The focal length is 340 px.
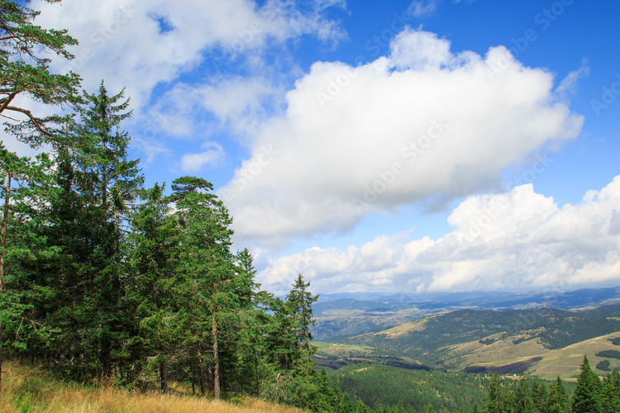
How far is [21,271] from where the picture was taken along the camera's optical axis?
1542cm

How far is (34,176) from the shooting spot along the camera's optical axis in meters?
8.94

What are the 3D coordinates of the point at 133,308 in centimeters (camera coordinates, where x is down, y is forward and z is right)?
(480, 1647, -841)

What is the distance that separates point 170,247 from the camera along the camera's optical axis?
17.8m

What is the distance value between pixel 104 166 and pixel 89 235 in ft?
11.8

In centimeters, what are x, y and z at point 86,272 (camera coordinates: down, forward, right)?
(300, 1576, -1026)

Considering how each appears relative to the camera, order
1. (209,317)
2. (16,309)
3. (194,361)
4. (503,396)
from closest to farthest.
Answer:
(16,309) → (209,317) → (194,361) → (503,396)

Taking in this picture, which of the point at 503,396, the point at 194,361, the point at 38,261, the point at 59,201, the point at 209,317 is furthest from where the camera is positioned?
the point at 503,396

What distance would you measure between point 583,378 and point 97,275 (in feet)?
212

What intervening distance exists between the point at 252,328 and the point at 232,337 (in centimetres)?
172

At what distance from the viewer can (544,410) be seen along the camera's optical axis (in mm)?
61199

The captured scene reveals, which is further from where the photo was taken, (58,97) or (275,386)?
(275,386)

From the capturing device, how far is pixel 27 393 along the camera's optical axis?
32.4ft

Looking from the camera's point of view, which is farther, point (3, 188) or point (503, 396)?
point (503, 396)

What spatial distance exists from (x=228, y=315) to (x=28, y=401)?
1087 centimetres

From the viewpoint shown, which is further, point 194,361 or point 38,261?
point 194,361

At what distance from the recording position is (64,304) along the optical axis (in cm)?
1531

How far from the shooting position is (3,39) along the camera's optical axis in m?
11.4

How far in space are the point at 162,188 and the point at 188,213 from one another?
10.7 ft

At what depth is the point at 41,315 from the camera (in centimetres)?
1588

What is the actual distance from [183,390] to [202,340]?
23.5ft

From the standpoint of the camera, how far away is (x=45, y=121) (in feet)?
40.1

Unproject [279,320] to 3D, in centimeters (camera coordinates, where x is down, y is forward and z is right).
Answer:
(992, 3073, -280)
